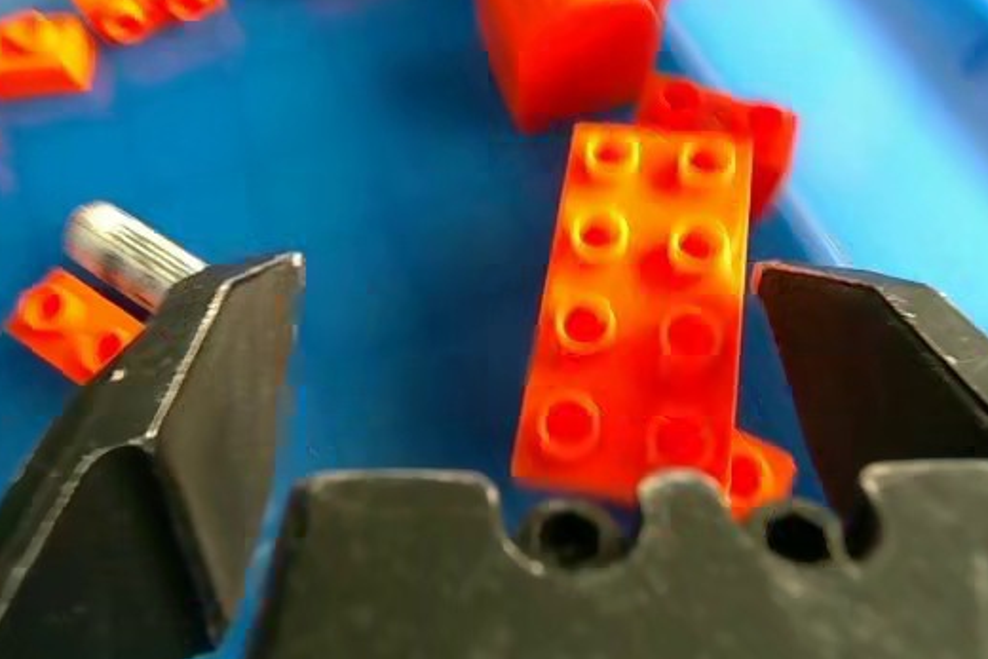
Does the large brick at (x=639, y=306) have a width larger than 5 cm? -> No.
